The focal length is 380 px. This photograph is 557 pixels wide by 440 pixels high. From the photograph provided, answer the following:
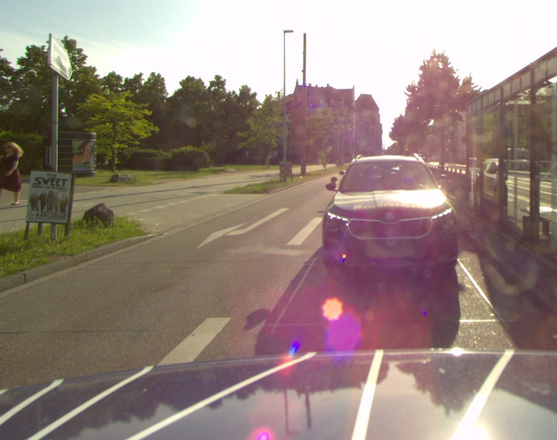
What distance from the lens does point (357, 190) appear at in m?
7.48

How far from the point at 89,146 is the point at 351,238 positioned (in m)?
23.8

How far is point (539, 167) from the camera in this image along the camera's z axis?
451 cm

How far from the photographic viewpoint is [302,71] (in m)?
28.9

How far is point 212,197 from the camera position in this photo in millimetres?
15956

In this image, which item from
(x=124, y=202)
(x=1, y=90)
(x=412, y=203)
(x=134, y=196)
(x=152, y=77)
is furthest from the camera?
(x=152, y=77)

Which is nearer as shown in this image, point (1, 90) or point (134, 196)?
point (134, 196)

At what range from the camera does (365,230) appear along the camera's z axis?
14.6ft

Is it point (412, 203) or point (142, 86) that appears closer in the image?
point (412, 203)

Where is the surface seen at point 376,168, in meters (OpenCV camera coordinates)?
(1.62, -0.82, 6.06)

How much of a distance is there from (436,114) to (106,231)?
41.7 ft

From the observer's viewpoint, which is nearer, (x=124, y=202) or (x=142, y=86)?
(x=124, y=202)

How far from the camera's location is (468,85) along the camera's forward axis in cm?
1402

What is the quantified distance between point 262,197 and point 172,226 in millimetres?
6392

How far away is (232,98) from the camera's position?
193ft

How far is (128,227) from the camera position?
986cm

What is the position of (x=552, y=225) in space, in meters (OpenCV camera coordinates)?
(3.48, 0.13, 4.29)

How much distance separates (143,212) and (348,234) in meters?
9.15

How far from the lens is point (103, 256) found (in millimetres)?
7512

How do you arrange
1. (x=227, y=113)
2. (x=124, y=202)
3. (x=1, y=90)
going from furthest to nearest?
(x=227, y=113)
(x=1, y=90)
(x=124, y=202)

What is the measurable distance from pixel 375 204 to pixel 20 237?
22.4 ft

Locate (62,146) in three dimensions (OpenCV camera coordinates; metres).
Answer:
(-11.27, -4.25, 24.60)

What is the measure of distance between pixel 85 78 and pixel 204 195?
35551 mm
